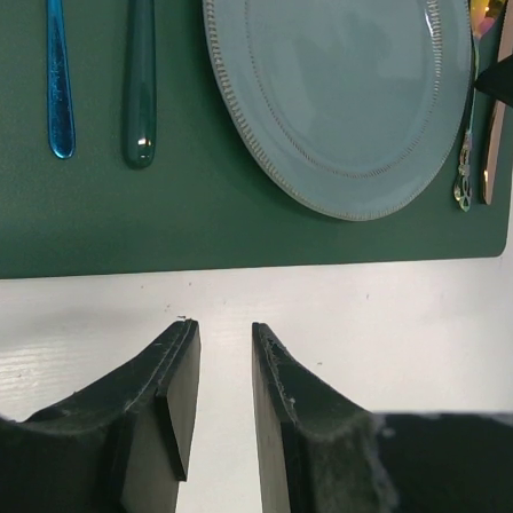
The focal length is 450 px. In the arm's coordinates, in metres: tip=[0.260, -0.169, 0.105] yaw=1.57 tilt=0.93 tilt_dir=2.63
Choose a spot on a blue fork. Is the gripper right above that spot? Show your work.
Blue fork: pixel (57, 80)
Where the gripper would land: (126, 291)
Gap right in the image ~ -0.031 m
Gap up in the image ~ 0.098 m
Image right, in the arm's axes = (cos(yaw), sin(yaw)) = (cos(1.57), sin(1.57)) = (0.001, 1.000)
Image up, in the arm's axes = (-sin(yaw), cos(yaw)) = (-1.000, 0.001)
Move = gap right * image right + gap up * image up = -0.031 * (0.001, 1.000) + 0.098 * (-1.000, 0.001) = (-0.098, -0.031) m
Target = tip + move = (0.260, -0.169) + (-0.098, -0.031) = (0.162, -0.200) m
Length of the move = sqrt((-0.098)**2 + (-0.031)**2) = 0.103 m
Lined up (within 0.02 m)? 0.103 >= 0.02, so no
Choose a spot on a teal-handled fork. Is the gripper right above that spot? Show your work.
Teal-handled fork: pixel (140, 80)
Where the gripper would land: (126, 291)
Gap right in the image ~ 0.006 m
Gap up in the image ~ 0.102 m
Image right, in the arm's axes = (cos(yaw), sin(yaw)) = (cos(1.57), sin(1.57)) = (0.001, 1.000)
Image up, in the arm's axes = (-sin(yaw), cos(yaw)) = (-1.000, 0.001)
Move = gap right * image right + gap up * image up = 0.006 * (0.001, 1.000) + 0.102 * (-1.000, 0.001) = (-0.102, 0.006) m
Target = tip + move = (0.260, -0.169) + (-0.102, 0.006) = (0.158, -0.163) m
Length of the move = sqrt((-0.102)**2 + 0.006**2) = 0.102 m
Lined up (within 0.02 m)? 0.102 >= 0.02, so no
